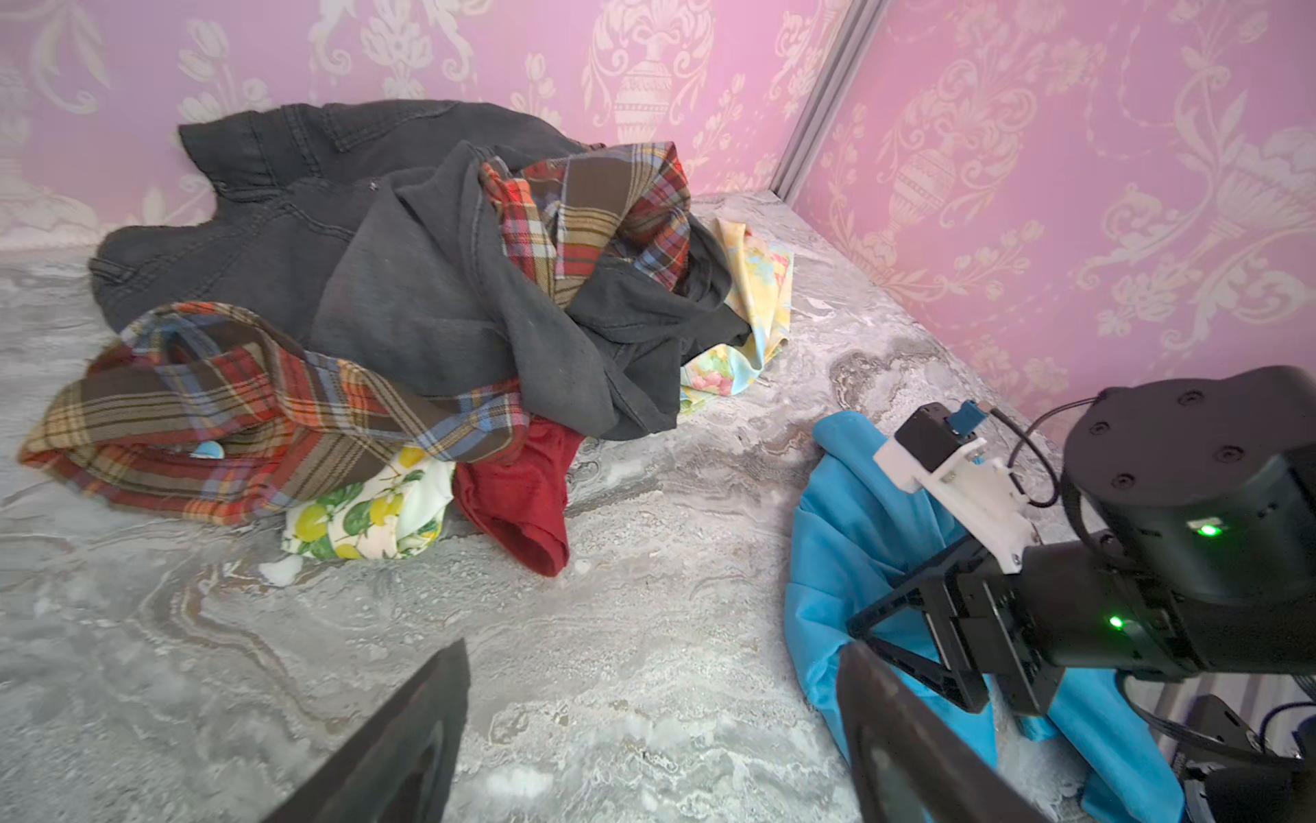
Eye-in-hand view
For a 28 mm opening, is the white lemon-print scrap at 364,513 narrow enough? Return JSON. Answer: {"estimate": false}
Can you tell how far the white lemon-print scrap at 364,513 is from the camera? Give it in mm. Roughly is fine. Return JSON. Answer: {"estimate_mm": 264}
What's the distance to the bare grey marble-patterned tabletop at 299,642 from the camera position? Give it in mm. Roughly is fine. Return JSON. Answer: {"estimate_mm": 255}
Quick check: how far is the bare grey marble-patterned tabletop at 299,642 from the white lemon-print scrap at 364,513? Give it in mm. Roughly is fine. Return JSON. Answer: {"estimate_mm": 72}
